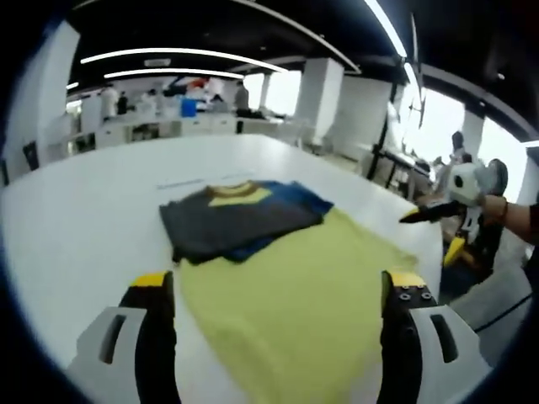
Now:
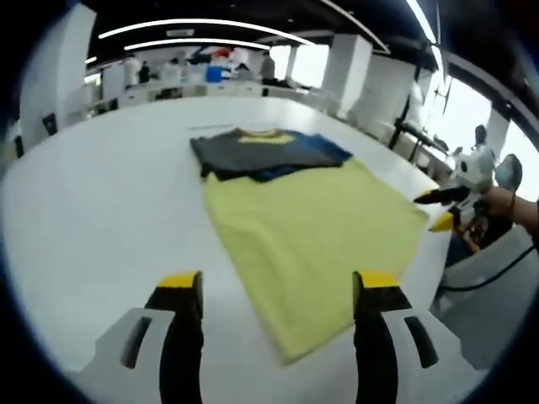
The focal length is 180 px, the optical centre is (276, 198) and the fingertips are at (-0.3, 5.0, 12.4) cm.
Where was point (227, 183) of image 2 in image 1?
[202, 266]
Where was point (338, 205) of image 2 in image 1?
[322, 277]
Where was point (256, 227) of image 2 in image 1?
[237, 322]
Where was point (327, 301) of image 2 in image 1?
[321, 384]
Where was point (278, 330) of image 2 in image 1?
out of view
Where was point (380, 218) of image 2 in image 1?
[366, 281]
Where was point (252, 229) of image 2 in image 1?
[233, 325]
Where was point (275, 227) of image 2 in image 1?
[257, 319]
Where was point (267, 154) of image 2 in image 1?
[241, 222]
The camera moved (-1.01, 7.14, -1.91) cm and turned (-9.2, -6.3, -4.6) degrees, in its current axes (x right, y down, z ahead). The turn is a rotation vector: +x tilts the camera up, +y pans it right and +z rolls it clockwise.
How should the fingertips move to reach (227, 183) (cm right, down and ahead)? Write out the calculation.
In image 1: (202, 266)
Lens distortion: too large to triangulate
Estimated depth: about 24.7 cm
Right of the camera = (x - centre x) * depth / focal length = (227 - 276) * 24.7 / 180 = -6.7 cm
Down from the camera = (y - centre y) * depth / focal length = (183 - 198) * 24.7 / 180 = -2.1 cm
From the fingertips = (right, down, depth) - fingertips = (-6.7, -2.1, 24.7) - (-0.3, 5.0, 12.4) = (-6.4, -7.1, 12.3) cm
Would the fingertips close on that exact spot? no
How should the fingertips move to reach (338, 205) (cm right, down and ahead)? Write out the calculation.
In image 1: (322, 277)
Lens distortion: too large to triangulate
Estimated depth: about 25.6 cm
Right of the camera: about 9.4 cm
Down from the camera: about 1.1 cm
From the fingertips = (right, down, depth) - fingertips = (9.4, 1.1, 25.6) - (-0.3, 5.0, 12.4) = (9.7, -3.9, 13.2) cm
Would the fingertips close on that exact spot? no
